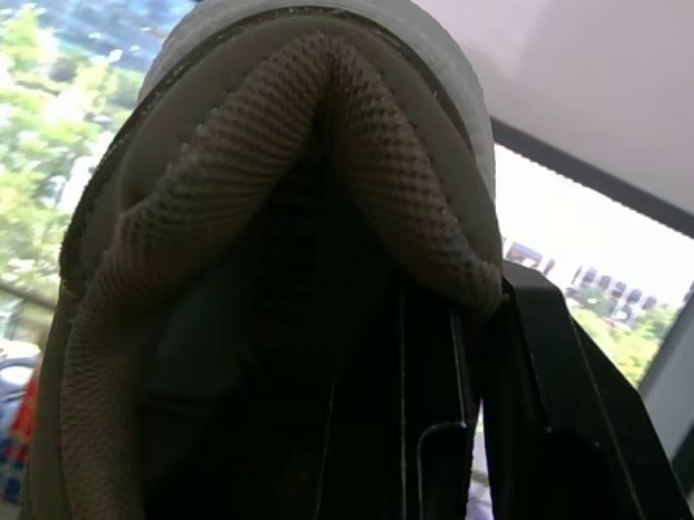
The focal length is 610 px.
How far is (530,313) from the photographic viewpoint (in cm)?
7.1

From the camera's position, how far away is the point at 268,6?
9.9 centimetres

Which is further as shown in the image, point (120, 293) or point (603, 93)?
point (603, 93)

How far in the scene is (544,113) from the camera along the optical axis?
26.78 inches

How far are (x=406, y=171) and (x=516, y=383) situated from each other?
26 mm

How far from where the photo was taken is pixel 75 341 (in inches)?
2.90

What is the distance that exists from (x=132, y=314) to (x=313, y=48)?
37 mm

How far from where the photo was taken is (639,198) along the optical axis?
2.336 feet

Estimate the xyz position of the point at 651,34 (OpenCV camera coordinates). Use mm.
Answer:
(337, -250, 644)

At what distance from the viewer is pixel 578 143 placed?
2.268 ft

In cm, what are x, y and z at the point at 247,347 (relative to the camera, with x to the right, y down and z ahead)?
(-1.7, 1.5, 10.4)

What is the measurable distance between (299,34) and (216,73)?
1.0 cm

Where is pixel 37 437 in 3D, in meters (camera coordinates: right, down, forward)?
(-0.039, 0.023, 0.079)

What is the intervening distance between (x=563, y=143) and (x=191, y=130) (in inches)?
27.21

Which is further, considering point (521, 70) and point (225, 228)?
point (521, 70)

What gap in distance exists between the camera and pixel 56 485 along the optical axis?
7.8 cm

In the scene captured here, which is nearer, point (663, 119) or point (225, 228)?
point (225, 228)

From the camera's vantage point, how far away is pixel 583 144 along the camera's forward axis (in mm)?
693

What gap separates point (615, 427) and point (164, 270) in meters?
0.052

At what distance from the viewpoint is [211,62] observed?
0.068m
